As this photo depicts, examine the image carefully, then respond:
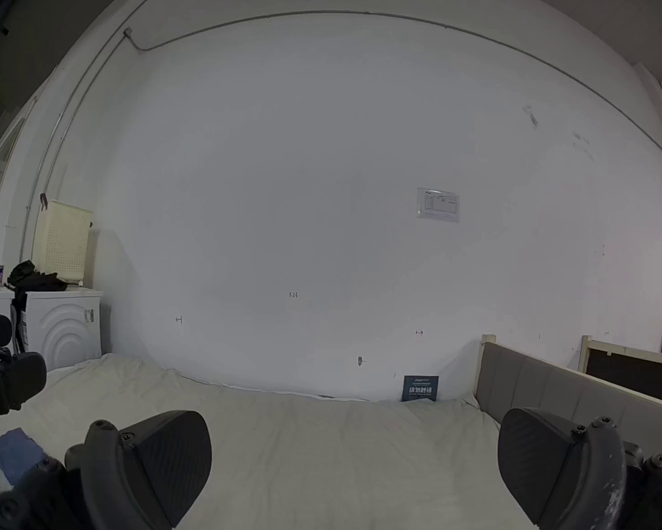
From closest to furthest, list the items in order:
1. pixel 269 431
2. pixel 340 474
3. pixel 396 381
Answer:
pixel 340 474 → pixel 269 431 → pixel 396 381

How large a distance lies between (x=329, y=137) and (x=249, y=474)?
144.9cm

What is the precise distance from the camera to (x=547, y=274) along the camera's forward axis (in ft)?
3.652

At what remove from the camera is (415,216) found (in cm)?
120.4

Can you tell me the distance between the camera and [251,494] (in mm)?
414

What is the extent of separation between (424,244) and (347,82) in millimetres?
1078

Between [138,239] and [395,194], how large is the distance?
151.9 centimetres

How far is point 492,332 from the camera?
43.63 inches

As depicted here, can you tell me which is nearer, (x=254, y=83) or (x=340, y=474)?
(x=340, y=474)

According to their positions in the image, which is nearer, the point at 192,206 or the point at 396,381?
the point at 396,381

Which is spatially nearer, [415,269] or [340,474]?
[340,474]

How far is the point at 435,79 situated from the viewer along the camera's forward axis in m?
1.288

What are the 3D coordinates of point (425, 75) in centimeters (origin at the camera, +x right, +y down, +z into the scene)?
(55.9, -123.4, 129.5)

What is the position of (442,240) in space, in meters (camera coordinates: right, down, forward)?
(0.544, -0.125, 1.182)

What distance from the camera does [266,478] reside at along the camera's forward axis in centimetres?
47.8

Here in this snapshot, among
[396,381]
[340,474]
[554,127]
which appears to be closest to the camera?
[340,474]

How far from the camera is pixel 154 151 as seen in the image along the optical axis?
1379 mm

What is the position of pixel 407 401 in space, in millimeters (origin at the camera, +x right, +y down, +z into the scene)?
(350, 638, 1053)

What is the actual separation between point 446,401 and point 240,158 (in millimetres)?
1638

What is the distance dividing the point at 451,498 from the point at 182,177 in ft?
6.013

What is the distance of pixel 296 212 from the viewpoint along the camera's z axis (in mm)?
1247

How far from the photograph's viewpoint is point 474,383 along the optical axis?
1.026m

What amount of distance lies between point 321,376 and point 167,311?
920mm
